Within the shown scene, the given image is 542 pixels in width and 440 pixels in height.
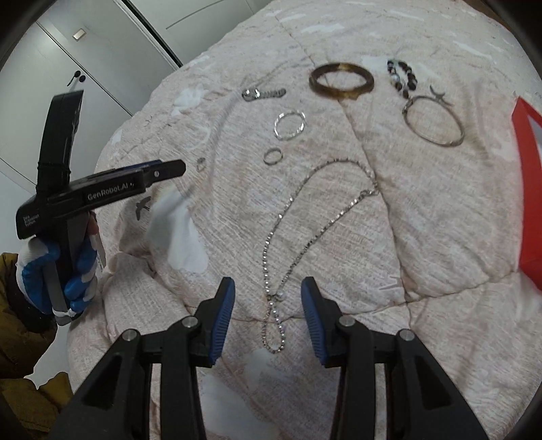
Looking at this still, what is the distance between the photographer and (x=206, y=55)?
437 millimetres

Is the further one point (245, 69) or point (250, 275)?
point (245, 69)

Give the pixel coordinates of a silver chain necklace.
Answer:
[294,233]

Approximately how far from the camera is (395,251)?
120mm

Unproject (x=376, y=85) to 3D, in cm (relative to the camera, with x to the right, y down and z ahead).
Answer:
(12.1, -15.9, 16.7)

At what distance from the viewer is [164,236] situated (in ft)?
0.657

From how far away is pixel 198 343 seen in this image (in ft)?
0.208

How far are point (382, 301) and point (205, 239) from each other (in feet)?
0.513

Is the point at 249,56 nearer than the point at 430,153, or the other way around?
the point at 430,153

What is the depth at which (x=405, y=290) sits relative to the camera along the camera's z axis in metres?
0.111

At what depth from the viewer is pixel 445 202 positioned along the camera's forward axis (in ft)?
0.358

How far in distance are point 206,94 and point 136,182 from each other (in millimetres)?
244

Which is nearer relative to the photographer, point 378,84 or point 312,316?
point 312,316

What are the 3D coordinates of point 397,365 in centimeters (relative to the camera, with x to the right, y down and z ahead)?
(4.8, 5.0, 5.3)

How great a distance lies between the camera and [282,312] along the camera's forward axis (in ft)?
0.462

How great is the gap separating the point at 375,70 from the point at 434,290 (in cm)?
25.2

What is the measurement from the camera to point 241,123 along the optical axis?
0.231 meters

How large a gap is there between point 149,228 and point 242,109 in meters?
0.189
